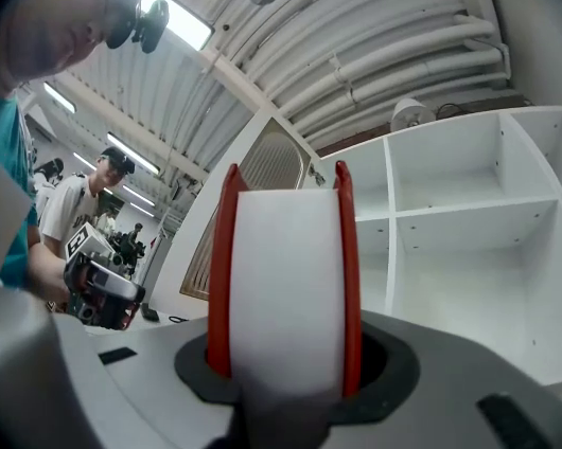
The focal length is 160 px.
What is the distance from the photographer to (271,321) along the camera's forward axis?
68mm

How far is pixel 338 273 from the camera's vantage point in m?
0.07

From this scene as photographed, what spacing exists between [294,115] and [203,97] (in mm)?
1156

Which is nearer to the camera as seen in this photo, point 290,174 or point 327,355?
point 327,355

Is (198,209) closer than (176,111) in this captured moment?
Yes

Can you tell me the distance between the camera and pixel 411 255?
0.40 m

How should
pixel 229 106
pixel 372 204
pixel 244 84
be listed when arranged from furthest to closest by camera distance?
1. pixel 229 106
2. pixel 244 84
3. pixel 372 204

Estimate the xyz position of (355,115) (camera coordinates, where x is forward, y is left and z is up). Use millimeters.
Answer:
(871, -480, 724)

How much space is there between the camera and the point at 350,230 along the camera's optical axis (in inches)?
2.87

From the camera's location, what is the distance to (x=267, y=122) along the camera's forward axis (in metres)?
0.46

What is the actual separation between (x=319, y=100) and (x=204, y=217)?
3.703 feet

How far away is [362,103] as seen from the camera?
79.2 cm

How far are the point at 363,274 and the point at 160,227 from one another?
293.1 cm

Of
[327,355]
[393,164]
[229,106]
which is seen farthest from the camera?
[229,106]

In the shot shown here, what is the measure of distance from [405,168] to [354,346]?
0.65 m

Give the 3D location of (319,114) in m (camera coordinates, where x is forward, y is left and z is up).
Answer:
(0.954, -0.253, 0.756)

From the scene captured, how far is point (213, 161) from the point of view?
96.32 inches

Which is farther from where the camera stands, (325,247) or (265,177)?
(265,177)

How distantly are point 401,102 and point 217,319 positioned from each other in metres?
0.93

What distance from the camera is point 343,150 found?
0.54 m

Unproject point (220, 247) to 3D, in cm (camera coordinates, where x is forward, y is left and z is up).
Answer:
(7.5, 3.0, -1.1)

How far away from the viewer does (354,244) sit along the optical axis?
7.1cm
